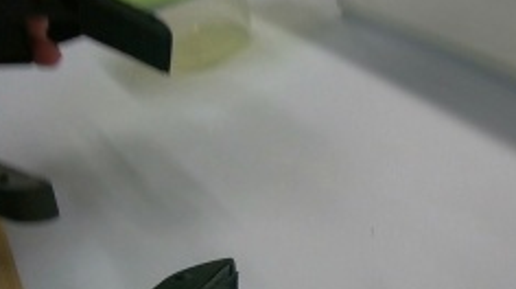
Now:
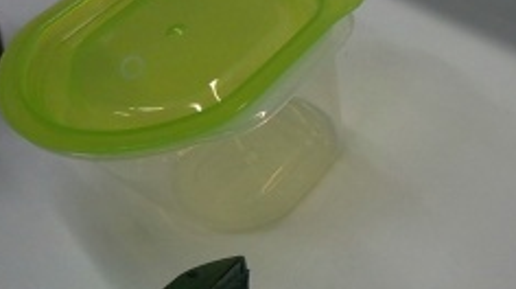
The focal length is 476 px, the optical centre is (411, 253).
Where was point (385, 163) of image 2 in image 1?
[435, 259]
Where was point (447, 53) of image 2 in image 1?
[487, 161]
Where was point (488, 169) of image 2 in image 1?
out of view
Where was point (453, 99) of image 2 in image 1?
[494, 204]
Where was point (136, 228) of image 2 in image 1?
out of view
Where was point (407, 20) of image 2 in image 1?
[451, 128]
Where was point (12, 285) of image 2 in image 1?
out of view
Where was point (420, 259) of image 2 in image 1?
out of view
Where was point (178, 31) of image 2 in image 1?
moved
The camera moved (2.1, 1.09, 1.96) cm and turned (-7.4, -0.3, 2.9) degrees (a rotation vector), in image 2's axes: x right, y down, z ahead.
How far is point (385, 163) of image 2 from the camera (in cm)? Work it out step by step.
In image 1: (435, 259)
Lens distortion: small
Corrected for the turn = (435, 259) rotated by (7.4, 0.3, -2.9) degrees = (436, 196)
Shift in x = 436 − 385 = 51 px
Pixels from centre = 436 − 411 = 25 px
Depth = (focal length × move right − pixels from centre × move ahead) ÷ shift = (476 × 2.1 − 25 × 1.96) ÷ 51 = (999.6 − 49) ÷ 51 = 950.6 ÷ 51 = 18.6 cm
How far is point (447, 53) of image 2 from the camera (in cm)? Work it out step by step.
In image 1: (487, 161)
Lens distortion: small
Corrected for the turn = (487, 161) rotated by (7.4, 0.3, -2.9) degrees = (486, 91)
Shift in x = 486 − 447 = 39 px
Pixels from centre = 486 − 411 = 75 px
Depth = (focal length × move right − pixels from centre × move ahead) ÷ shift = (476 × 2.1 − 75 × 1.96) ÷ 39 = (999.6 − 147) ÷ 39 = 852.6 ÷ 39 = 21.9 cm
